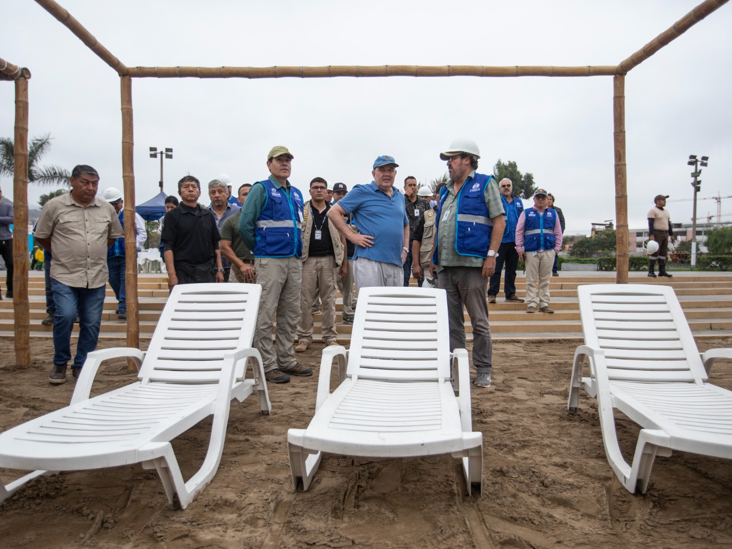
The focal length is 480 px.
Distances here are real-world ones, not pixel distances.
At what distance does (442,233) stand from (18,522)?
368 cm

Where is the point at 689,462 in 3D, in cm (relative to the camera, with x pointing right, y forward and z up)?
(198, 291, -115)

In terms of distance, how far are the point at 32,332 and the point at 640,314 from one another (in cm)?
822

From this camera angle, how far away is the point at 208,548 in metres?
2.11

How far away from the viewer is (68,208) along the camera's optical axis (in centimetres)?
479

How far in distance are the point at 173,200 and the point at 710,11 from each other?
7.31 m

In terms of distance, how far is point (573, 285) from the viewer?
10223 mm

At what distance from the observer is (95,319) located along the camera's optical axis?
194 inches

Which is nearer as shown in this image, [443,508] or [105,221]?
[443,508]

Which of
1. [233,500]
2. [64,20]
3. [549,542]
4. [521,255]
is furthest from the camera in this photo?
[521,255]

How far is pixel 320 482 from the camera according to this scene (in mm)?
2708

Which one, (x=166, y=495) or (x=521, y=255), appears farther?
(x=521, y=255)

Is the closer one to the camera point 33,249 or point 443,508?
point 443,508

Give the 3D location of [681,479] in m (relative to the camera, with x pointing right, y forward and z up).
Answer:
(1.78, 2.69, -1.15)

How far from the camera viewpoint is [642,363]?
3.58 meters

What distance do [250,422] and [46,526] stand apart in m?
1.53

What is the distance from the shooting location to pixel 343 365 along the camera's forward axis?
3.67m

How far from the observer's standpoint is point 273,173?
16.3 ft

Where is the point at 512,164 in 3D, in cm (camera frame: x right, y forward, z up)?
(1204, 3943, 905)

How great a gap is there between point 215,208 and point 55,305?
2363 millimetres

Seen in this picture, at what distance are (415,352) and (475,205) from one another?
1.59 meters

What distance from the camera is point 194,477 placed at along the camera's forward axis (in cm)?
262

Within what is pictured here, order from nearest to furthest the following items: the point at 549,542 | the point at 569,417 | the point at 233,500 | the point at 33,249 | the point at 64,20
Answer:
the point at 549,542, the point at 233,500, the point at 569,417, the point at 64,20, the point at 33,249
